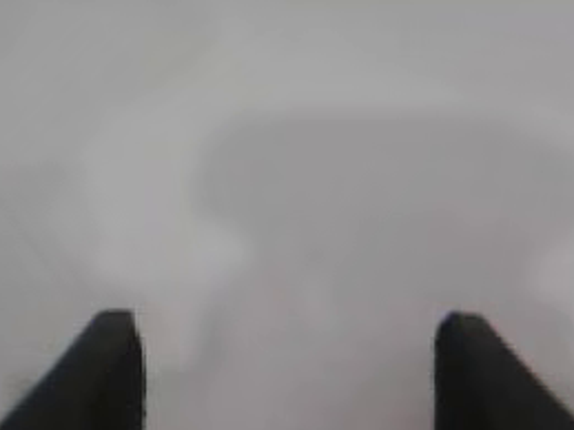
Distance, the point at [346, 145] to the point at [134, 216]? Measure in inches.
2.2 inches

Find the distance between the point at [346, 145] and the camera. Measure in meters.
0.284 meters

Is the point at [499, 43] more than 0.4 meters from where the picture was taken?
no

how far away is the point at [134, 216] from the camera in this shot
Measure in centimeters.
28.9 centimeters

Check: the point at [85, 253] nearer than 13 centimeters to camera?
no

